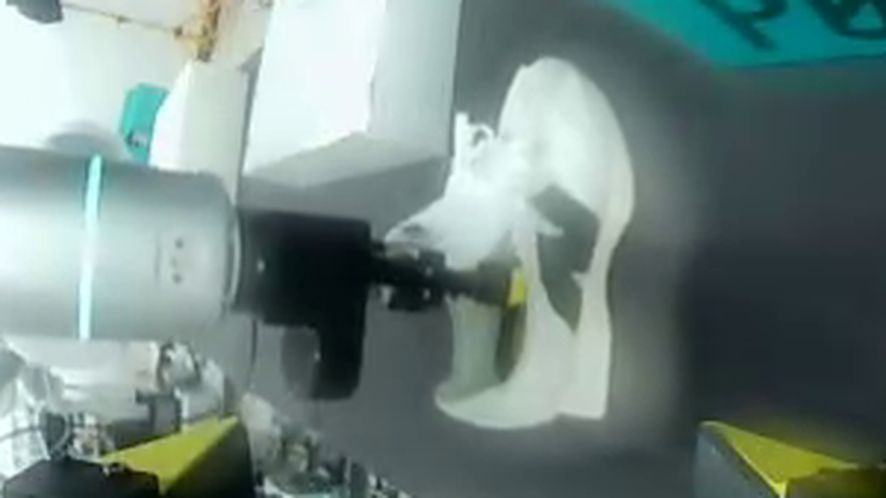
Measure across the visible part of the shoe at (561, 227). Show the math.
True size ~ 26.6 cm
Edges: (517, 428), (593, 83)
Size in pixels = sqrt((593 - 517)**2 + (428 - 83)**2) = 353 px
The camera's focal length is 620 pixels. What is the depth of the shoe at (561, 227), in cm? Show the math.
Depth = focal length * true size / size in pixels = 620 * 26.6 / 353 = 46.7 cm
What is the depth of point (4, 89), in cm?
339.4
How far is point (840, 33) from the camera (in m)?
0.305
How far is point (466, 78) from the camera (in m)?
0.641
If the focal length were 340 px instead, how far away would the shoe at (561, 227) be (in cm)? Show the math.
Depth = focal length * true size / size in pixels = 340 * 26.6 / 353 = 25.6 cm
